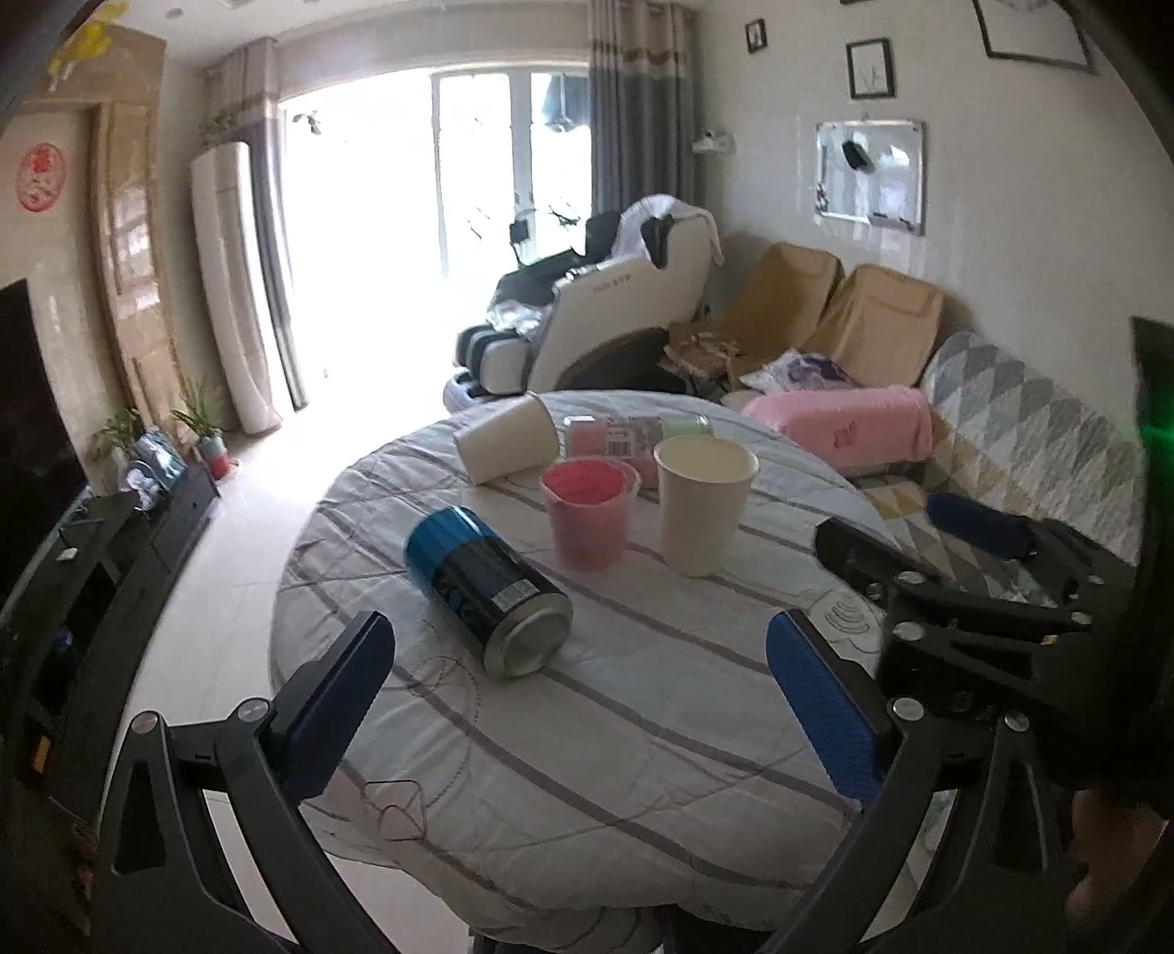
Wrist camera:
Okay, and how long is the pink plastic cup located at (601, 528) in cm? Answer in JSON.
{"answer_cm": 8.4}
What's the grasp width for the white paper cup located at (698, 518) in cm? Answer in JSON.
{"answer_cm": 5.8}
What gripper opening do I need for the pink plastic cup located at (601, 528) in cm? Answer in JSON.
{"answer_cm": 5.5}
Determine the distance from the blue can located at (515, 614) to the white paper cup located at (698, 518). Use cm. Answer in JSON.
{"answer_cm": 13.6}
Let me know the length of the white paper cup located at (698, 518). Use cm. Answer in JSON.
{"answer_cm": 10.4}
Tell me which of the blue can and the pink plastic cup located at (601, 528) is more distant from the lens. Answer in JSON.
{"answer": "pink plastic cup"}
